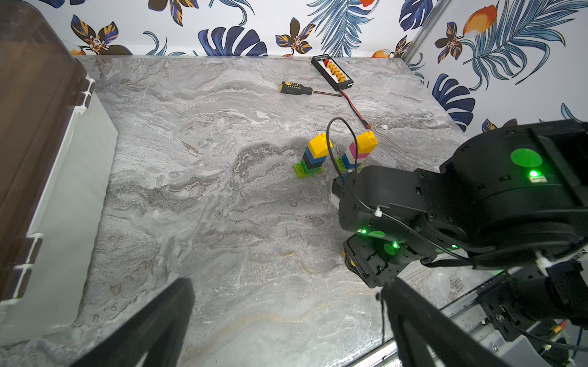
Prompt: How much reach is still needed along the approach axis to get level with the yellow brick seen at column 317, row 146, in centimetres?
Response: 31.2cm or so.

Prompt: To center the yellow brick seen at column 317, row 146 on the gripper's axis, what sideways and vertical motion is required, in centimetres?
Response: You'd move 5.4cm to the right and 4.5cm down.

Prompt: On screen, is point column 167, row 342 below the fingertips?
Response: Yes.

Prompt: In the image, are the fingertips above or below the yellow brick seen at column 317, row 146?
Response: The fingertips appear below the yellow brick seen at column 317, row 146 in the image.

